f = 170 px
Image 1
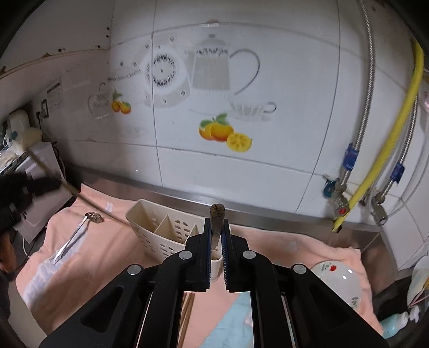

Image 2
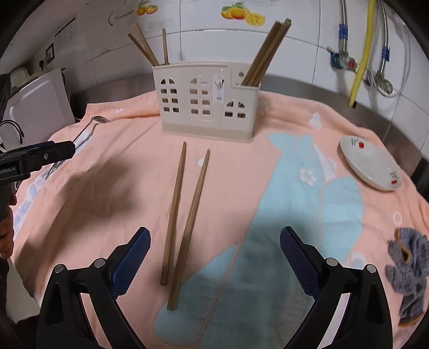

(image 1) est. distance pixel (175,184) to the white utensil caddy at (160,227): 0.119 meters
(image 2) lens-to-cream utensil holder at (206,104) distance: 0.260 meters
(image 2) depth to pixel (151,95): 0.359 meters
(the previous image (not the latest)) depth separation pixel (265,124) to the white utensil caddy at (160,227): 0.047 meters
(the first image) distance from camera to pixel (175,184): 0.389 meters
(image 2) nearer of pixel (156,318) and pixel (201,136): Pixel (156,318)
